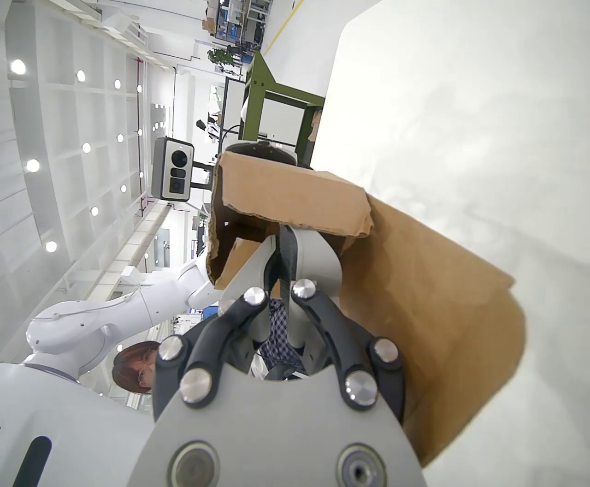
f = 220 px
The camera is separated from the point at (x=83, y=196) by 155.4 in.
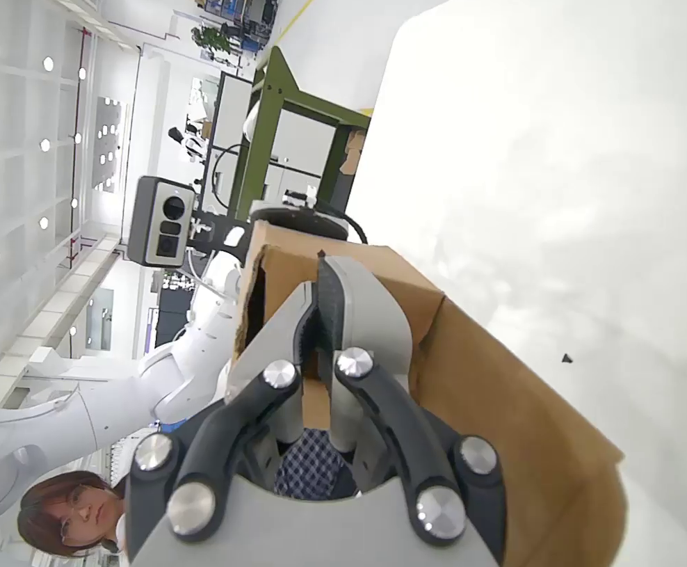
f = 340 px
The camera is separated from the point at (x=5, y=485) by 13.8 in.
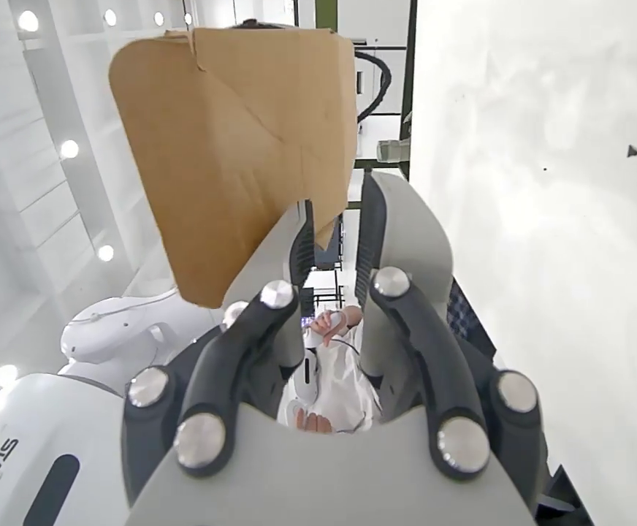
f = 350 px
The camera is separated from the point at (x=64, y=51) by 142.6 in.
